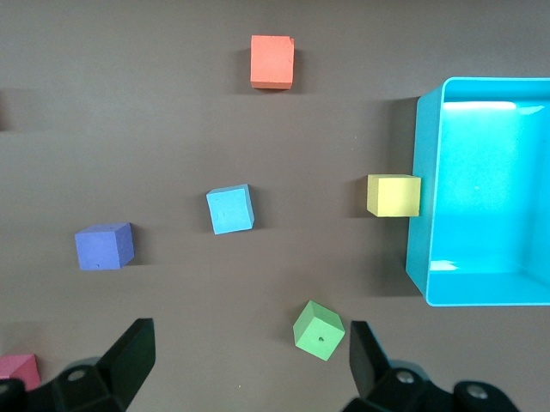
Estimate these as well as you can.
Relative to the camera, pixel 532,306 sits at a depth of 23.5 inches.
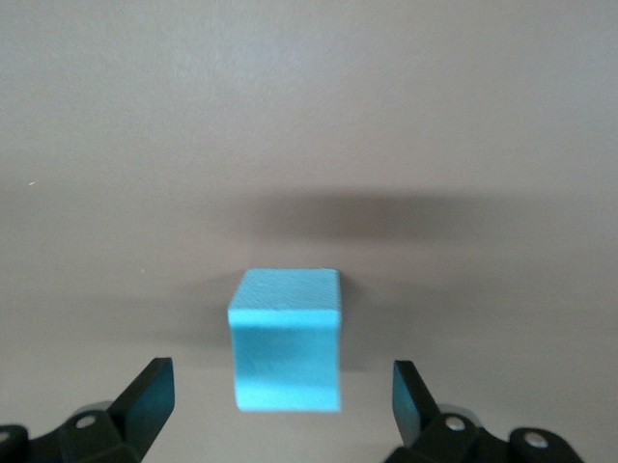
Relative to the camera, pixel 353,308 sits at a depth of 10.0 inches.
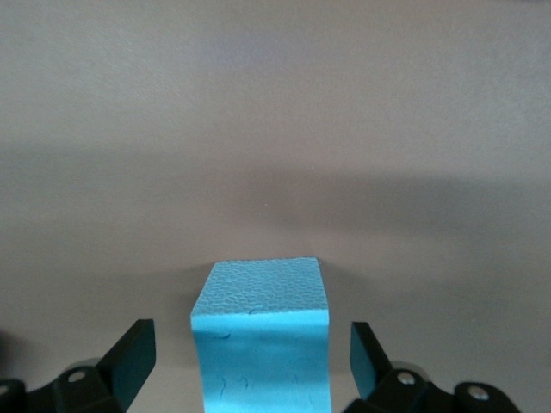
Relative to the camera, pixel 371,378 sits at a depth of 4.5 inches.
